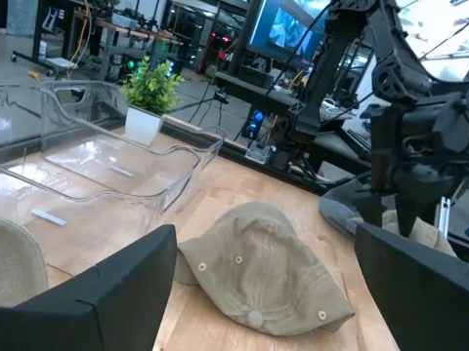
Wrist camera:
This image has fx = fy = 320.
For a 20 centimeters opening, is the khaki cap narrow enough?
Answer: yes
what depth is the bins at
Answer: about 48.6 centimeters
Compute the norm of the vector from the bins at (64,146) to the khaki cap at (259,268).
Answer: about 36.0 centimeters
